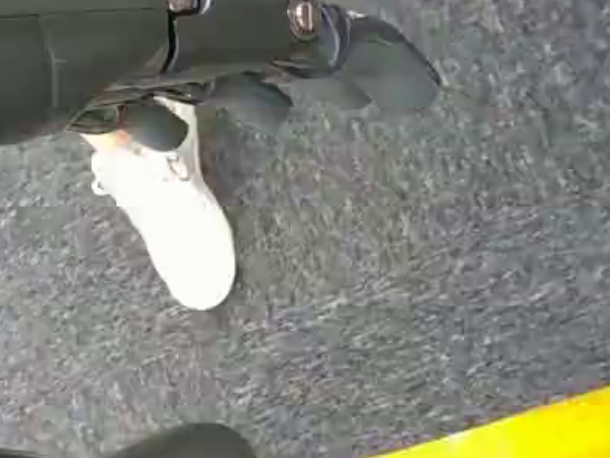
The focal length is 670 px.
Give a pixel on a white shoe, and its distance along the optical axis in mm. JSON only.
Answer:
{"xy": [176, 218], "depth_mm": 744}

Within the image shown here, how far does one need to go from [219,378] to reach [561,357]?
365mm

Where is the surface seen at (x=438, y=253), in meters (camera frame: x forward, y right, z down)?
(0.641, 0.125, 0.024)

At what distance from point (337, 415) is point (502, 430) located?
164 mm

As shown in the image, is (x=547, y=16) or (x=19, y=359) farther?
(x=19, y=359)

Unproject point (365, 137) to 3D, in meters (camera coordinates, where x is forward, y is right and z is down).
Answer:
(0.681, 0.059, -0.091)

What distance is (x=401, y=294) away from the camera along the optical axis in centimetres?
65.5

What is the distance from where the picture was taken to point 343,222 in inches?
27.08

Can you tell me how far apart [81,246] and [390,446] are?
1.556ft

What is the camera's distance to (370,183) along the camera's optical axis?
675 mm

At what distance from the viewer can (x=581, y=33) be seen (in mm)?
594

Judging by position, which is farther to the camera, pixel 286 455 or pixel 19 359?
pixel 19 359

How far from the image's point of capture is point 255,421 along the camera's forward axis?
72.4 centimetres

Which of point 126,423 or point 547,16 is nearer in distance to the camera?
point 547,16

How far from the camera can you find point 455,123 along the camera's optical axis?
0.640 metres

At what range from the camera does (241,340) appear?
73.9 cm

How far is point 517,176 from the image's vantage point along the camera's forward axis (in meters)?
0.611

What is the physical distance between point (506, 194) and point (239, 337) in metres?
0.323
